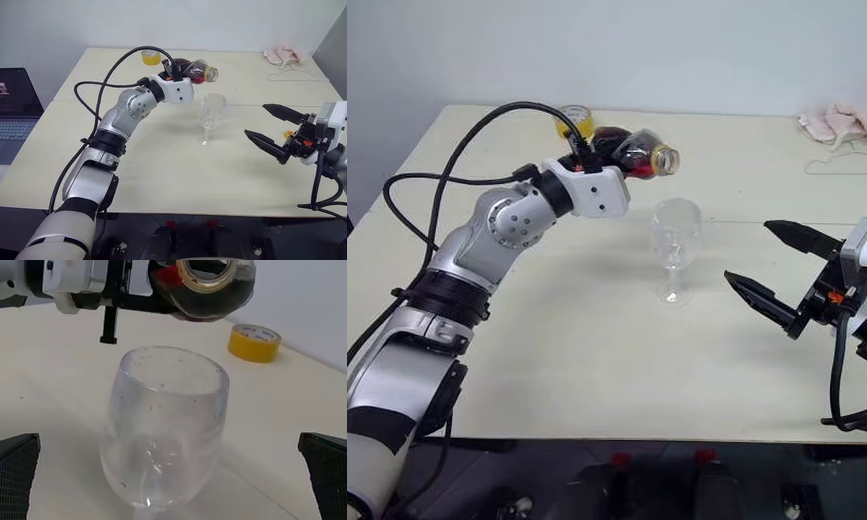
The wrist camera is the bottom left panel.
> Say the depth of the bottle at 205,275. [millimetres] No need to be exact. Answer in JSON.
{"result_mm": 235}
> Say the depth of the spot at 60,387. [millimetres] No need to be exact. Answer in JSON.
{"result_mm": 503}
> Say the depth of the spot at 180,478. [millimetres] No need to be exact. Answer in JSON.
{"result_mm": 210}
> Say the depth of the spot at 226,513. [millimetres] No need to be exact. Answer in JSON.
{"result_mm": 368}
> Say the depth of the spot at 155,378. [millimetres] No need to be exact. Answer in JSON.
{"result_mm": 219}
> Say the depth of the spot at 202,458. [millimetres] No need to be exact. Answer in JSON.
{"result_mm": 212}
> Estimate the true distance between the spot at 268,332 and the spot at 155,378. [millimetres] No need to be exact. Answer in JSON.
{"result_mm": 554}
